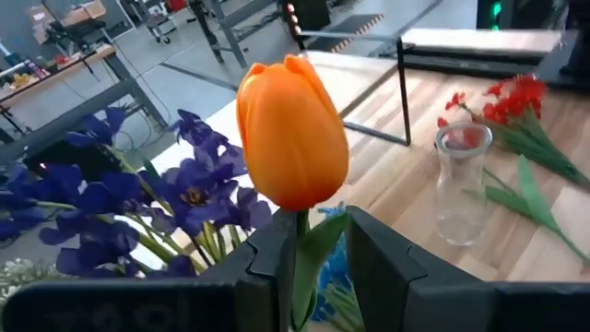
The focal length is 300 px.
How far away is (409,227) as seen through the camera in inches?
15.07

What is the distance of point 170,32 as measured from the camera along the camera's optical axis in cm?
563.2

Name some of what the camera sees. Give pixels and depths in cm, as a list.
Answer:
- orange tulip (293,130): 7.9 cm
- empty vase (460,180): 29.6 cm

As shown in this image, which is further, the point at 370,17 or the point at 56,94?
the point at 370,17

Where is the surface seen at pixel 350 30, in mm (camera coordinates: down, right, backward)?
(-1401, 548, -3029)

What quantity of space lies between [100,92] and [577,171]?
3.269 meters

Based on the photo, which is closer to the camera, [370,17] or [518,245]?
[518,245]

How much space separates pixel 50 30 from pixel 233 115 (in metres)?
3.078

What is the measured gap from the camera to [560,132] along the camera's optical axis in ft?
1.339

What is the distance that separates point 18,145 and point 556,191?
3176 mm

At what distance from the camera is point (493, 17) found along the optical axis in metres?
1.626

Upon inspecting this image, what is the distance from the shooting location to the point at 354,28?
3059mm

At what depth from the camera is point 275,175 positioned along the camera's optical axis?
0.277 feet

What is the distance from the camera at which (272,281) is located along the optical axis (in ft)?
0.199

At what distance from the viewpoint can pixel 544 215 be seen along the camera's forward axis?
328mm

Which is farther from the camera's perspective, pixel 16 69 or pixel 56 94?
pixel 56 94

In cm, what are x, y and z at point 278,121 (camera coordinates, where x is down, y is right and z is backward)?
(-1.2, -0.5, -7.9)

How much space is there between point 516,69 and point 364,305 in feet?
1.974
